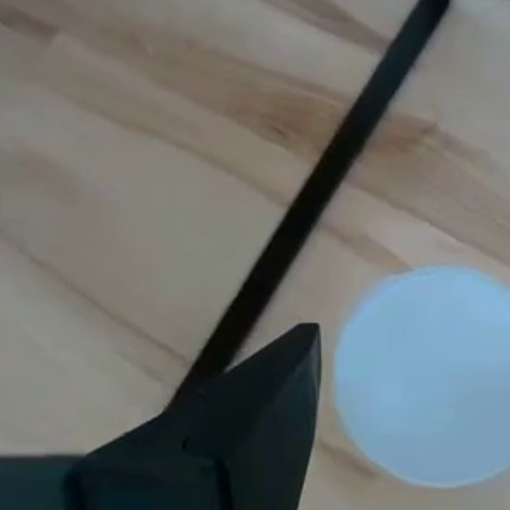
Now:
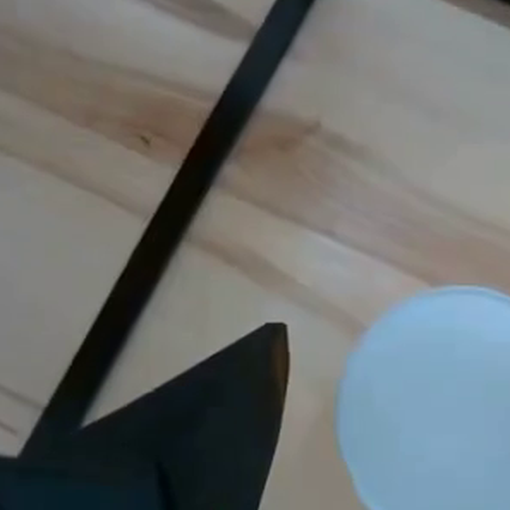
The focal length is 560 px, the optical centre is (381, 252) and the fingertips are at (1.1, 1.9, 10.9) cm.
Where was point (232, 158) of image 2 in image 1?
[361, 157]
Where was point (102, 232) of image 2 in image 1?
[243, 216]
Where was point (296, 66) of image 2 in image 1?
[421, 76]
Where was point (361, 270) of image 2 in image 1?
[469, 261]
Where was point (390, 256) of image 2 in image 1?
[496, 250]
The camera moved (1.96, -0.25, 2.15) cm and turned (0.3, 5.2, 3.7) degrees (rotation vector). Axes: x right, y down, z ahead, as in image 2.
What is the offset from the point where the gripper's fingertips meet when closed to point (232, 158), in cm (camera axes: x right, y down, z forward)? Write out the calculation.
Match in image 1: (361, 157)
Lens distortion: small
Corrected for the turn = (361, 157) rotated by (-0.3, -5.2, -3.7) degrees = (304, 162)
Shift in x = 304 - 232 = 72 px
Pixels from centre = 304 - 381 = -77 px
Depth = (focal length × move right - pixels from centre × move ahead) / shift = (560 × 1.96 - (-77) × 2.15) / 72 = (1097.6 - (-165.55)) / 72 = 1263.15 / 72 = 17.5 cm
Right of the camera = (x - centre x) × depth / focal length = (232 - 381) × 17.5 / 560 = -4.7 cm
Down from the camera = (y - centre y) × depth / focal length = (158 - 252) × 17.5 / 560 = -2.9 cm
Offset = (right, down, depth) - fingertips = (-4.7, -2.9, 17.5) - (1.1, 1.9, 10.9) = (-5.8, -4.8, 6.6) cm
If I closed now, would that point be between the fingertips? no
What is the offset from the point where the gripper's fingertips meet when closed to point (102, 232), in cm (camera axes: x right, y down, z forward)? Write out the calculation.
Match in image 1: (243, 216)
Lens distortion: small
Corrected for the turn = (243, 216) rotated by (-0.3, -5.2, -3.7) degrees = (186, 229)
Shift in x = 186 - 102 = 84 px
Pixels from centre = 186 - 381 = -195 px
Depth = (focal length × move right - pixels from centre × move ahead) / shift = (560 × 1.96 - (-195) × 2.15) / 84 = (1097.6 - (-419.25)) / 84 = 1516.85 / 84 = 18.1 cm
Right of the camera = (x - centre x) × depth / focal length = (102 - 381) × 18.1 / 560 = -9.0 cm
Down from the camera = (y - centre y) × depth / focal length = (232 - 252) × 18.1 / 560 = -0.6 cm
Offset = (right, down, depth) - fingertips = (-9.0, -0.6, 18.1) - (1.1, 1.9, 10.9) = (-10.1, -2.5, 7.2) cm
If I closed now, would that point be between the fingertips? no
